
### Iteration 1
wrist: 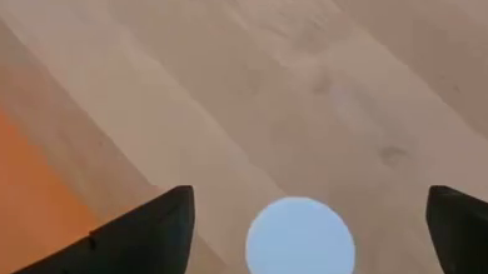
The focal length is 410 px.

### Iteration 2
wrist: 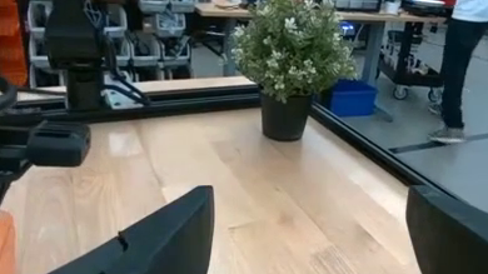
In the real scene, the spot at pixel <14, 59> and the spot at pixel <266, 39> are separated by 288.7 centimeters, point to point.
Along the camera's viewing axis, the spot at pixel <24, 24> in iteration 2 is 267.5 centimeters out.
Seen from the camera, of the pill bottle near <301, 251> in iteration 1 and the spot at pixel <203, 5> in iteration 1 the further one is the spot at pixel <203, 5> in iteration 1.
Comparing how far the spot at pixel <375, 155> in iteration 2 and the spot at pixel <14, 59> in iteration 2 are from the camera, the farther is the spot at pixel <14, 59> in iteration 2.
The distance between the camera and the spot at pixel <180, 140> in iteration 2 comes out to 64.1 centimeters.
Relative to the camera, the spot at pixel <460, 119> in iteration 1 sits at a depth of 21.2 centimeters.
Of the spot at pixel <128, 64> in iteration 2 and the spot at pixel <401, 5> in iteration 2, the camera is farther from the spot at pixel <401, 5> in iteration 2.
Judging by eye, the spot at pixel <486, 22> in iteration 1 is 22.2 centimeters from the camera.
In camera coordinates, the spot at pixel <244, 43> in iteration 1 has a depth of 23.3 centimeters.
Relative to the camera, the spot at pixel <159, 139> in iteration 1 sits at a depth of 22.6 centimeters.
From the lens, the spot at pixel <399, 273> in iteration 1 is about 19.9 centimeters away.
